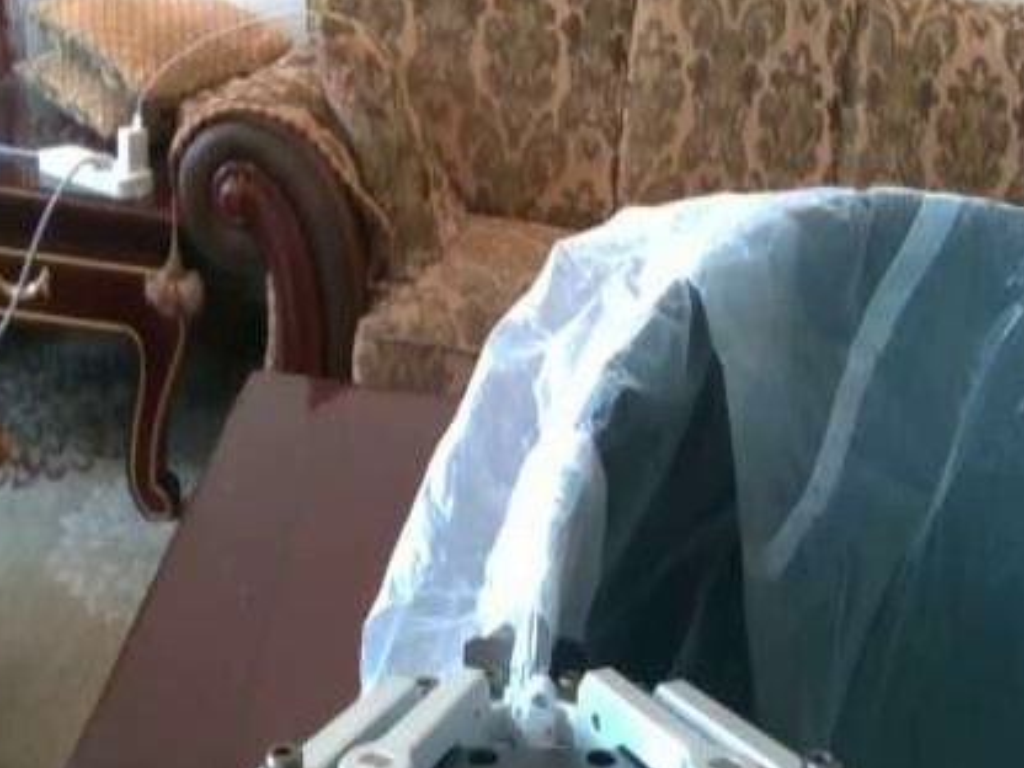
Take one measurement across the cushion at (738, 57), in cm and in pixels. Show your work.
Physical size ≈ 51.7 cm
Edge pixels: (628, 48), (841, 66)
Size in pixels = √((841 − 628)² + (66 − 48)²) = 214 px
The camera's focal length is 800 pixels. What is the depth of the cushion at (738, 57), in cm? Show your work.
Depth = focal length × physical size / size in pixels = 800 × 51.7 / 214 = 193.3 cm
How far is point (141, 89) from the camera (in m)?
1.589
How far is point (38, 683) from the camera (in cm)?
124.4
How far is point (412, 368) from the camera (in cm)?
138.8
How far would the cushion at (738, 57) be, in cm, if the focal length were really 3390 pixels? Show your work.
Depth = focal length × physical size / size in pixels = 3390 × 51.7 / 214 = 819.0 cm
